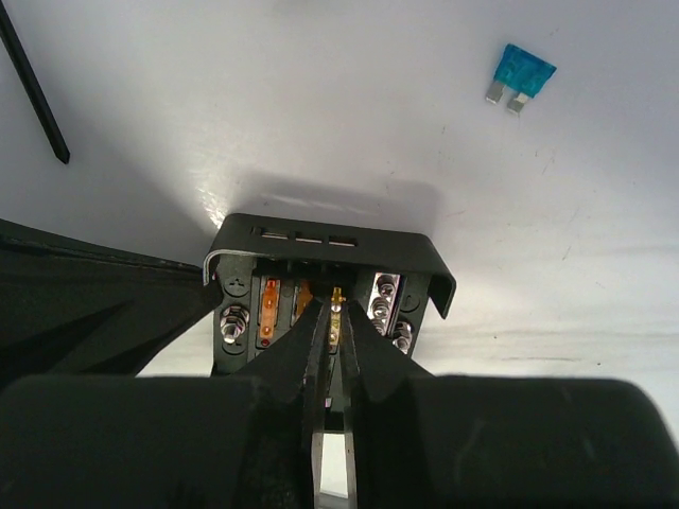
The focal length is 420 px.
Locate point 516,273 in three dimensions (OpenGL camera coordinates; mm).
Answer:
(78, -7, -186)

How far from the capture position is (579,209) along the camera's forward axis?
173 mm

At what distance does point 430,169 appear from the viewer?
159 millimetres

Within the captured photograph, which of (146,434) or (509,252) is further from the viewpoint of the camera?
(509,252)

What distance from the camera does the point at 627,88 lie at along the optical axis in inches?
5.90

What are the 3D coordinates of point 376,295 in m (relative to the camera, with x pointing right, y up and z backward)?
(0.012, -0.014, -0.153)

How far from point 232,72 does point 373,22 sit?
0.049 m

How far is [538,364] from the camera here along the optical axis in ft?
0.708

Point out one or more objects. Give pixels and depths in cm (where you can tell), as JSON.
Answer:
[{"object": "small yellow fuse", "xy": [335, 300]}, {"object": "loose blue fuse", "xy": [522, 76], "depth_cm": 14.3}, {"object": "fuse box", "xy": [318, 249], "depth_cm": 14.5}]

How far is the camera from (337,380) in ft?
0.569

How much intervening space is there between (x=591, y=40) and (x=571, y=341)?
0.457 feet

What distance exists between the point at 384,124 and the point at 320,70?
29 millimetres

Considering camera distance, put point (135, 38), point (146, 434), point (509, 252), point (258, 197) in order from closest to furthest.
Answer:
point (146, 434)
point (135, 38)
point (258, 197)
point (509, 252)

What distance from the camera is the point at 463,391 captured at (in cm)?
3.3

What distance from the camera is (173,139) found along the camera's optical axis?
0.147m

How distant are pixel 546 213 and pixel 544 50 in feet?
0.208

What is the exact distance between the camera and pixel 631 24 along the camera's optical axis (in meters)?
0.139

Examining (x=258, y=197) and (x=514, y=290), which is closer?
(x=258, y=197)
